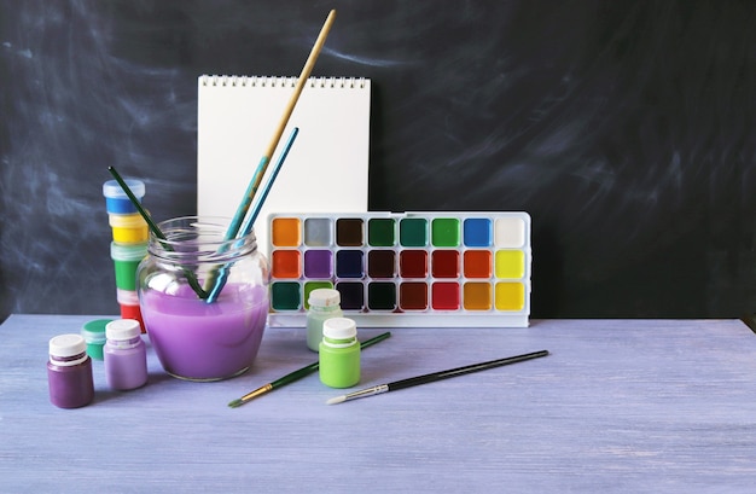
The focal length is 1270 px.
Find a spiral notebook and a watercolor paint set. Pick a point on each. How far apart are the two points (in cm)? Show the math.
Spiral notebook: at (310, 152), depth ≈ 105.9 cm
Watercolor paint set: at (402, 267), depth ≈ 106.5 cm
Offset in the image plane ≈ 12.3 cm
Depth offset = 106.5 - 105.9 = 0.6 cm
Distance = √(offset in the image plane² + depth offset²) = √(12.3² + 0.6²) = 12.3 cm
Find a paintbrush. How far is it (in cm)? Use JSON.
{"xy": [275, 140], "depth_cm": 96.2}
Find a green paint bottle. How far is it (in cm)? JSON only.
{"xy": [339, 353], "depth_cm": 94.0}
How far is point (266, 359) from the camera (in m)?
1.003
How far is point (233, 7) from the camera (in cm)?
104.7
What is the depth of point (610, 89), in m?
1.069
